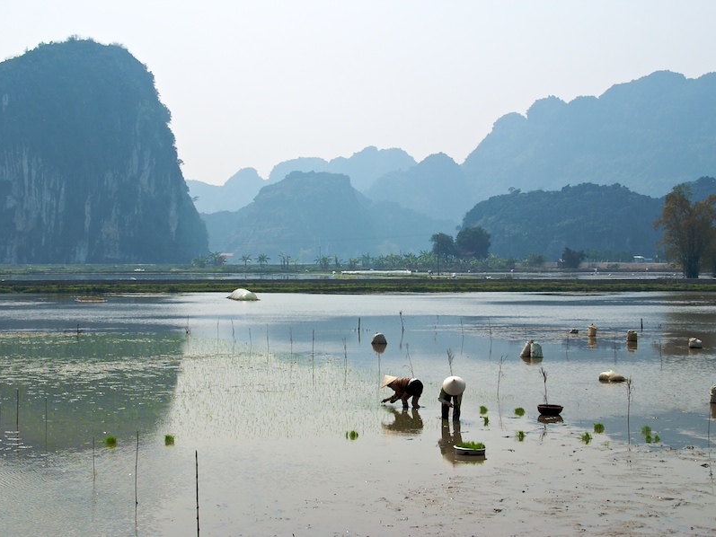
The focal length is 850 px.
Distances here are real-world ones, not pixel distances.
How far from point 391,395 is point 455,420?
5.11m

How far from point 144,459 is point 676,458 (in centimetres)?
1185

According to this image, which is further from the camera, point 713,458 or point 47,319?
point 47,319

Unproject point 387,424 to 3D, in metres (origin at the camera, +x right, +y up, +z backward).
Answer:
(0.81, -4.26, -23.23)

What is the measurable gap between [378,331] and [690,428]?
1200 inches

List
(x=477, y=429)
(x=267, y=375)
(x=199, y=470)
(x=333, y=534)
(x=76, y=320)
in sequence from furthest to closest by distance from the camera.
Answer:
(x=76, y=320), (x=267, y=375), (x=477, y=429), (x=199, y=470), (x=333, y=534)

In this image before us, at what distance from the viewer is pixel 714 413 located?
2409 cm

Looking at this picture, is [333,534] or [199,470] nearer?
[333,534]

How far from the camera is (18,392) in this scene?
2551 cm

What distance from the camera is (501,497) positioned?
52.2 feet

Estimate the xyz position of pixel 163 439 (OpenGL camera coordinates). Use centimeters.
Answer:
(-484, -427, -2124)

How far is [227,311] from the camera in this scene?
7269cm

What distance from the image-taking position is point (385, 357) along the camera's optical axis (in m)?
38.5

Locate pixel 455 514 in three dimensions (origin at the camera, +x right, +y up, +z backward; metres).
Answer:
(1.73, -4.33, -15.01)

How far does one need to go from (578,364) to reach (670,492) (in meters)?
20.0

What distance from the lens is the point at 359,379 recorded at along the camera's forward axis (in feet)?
104

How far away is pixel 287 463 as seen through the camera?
1886 centimetres

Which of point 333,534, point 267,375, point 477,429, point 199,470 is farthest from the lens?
point 267,375

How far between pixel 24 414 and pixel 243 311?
4858 cm

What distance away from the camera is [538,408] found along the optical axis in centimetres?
2397

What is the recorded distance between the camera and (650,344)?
4321 cm

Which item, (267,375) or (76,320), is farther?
(76,320)

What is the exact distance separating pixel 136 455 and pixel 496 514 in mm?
8614
